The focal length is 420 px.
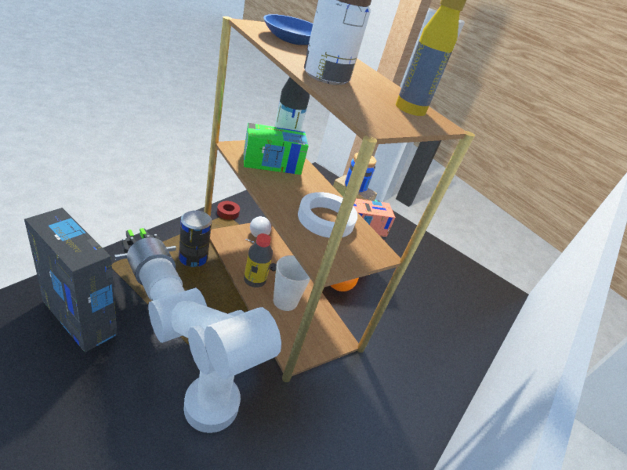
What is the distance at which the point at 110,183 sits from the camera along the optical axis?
2.107 m

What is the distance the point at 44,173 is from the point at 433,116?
81.39 inches

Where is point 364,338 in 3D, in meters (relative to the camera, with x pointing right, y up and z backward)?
(0.105, -0.216, -0.875)

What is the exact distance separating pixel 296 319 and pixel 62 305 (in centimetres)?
44.6

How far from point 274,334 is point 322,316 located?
406 millimetres

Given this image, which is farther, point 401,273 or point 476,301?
point 476,301

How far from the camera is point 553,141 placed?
8.365ft

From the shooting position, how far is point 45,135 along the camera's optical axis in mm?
2299

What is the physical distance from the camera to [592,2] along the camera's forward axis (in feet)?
7.392

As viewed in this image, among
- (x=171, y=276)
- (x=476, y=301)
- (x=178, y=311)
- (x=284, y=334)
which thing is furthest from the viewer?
(x=476, y=301)

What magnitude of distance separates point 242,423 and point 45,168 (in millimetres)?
1930

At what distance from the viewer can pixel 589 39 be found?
2297mm

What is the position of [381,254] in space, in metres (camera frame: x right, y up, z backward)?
(0.121, -0.034, -0.751)

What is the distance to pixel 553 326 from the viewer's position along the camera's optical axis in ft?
1.957

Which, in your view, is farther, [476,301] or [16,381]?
[476,301]

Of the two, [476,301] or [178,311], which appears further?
[476,301]

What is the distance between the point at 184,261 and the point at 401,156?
1719 mm

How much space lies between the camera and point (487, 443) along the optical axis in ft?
1.650

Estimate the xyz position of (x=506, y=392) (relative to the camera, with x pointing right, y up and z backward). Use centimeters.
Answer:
(27.4, -22.4, -59.6)

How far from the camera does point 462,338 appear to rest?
1.004 meters

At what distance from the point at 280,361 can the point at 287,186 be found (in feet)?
1.146

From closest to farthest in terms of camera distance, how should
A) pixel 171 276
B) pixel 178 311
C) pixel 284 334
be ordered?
pixel 178 311
pixel 171 276
pixel 284 334

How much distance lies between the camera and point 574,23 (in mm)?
2343
